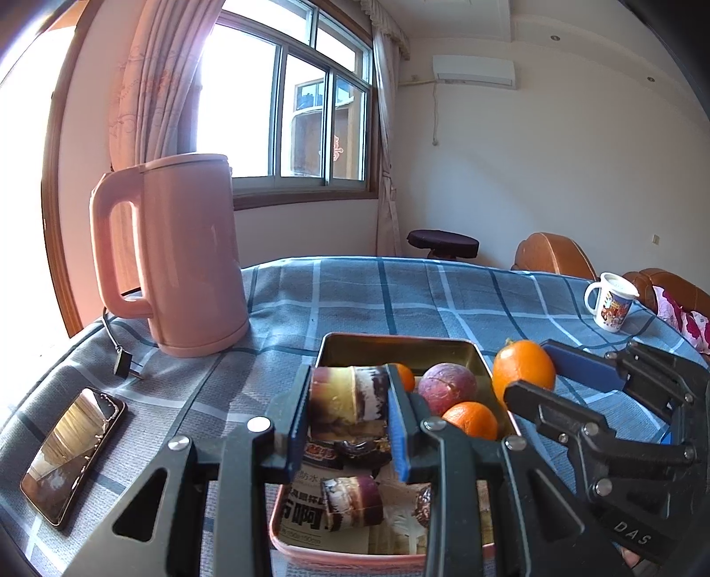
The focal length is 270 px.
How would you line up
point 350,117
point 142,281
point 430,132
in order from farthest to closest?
point 430,132, point 350,117, point 142,281

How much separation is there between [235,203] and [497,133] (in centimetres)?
228.3

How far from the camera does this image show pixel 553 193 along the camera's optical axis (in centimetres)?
176.3

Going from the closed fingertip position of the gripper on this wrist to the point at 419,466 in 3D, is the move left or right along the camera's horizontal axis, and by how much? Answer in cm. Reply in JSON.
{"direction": "right", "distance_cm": 2.1}

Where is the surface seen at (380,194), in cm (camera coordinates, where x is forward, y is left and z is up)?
(232.4, -30.3, 99.8)

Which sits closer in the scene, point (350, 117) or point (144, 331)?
point (144, 331)

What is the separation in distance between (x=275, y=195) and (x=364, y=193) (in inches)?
41.25

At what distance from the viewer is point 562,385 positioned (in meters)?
0.24

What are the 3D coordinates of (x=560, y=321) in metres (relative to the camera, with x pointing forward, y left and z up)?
(0.384, -0.391, -0.032)

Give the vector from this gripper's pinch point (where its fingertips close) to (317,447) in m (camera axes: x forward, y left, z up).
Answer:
(0.051, 0.022, -0.072)

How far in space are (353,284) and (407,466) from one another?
1.160ft

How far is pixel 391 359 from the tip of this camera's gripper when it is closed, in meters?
0.14

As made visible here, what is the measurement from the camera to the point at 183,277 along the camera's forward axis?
258mm

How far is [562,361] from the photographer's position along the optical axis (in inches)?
4.42

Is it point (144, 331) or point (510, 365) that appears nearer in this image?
point (510, 365)

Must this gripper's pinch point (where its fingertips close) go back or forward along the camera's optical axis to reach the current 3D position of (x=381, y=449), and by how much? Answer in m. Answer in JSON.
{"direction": "forward", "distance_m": 0.031}

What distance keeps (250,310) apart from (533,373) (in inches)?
14.57

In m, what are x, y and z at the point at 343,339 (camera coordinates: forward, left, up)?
(0.260, 0.003, -0.034)

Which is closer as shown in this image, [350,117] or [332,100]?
[332,100]

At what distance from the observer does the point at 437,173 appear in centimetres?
225.7

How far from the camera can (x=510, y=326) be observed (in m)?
0.37

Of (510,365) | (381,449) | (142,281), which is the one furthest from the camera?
(142,281)

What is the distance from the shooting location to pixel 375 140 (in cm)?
207.9

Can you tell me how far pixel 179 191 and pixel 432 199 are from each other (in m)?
2.53

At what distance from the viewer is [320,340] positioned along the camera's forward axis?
32.4cm

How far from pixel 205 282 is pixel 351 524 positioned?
0.894 ft

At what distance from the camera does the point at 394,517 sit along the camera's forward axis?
13.2 centimetres
